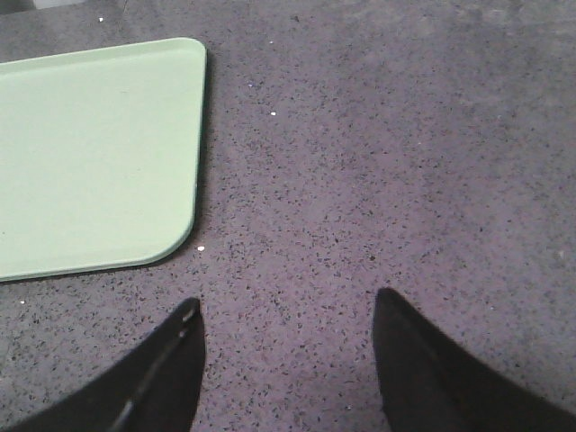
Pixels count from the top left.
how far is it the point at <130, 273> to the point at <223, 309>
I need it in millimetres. About 74mm.
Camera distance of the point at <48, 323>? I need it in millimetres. About 286mm.
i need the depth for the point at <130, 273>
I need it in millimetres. About 301mm.
